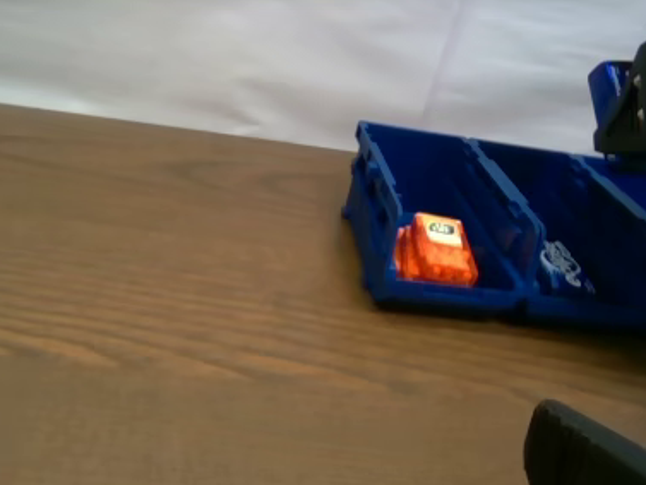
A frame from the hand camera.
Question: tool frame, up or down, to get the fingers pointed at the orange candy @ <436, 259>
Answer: down

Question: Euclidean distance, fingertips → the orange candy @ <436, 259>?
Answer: 0.316 metres

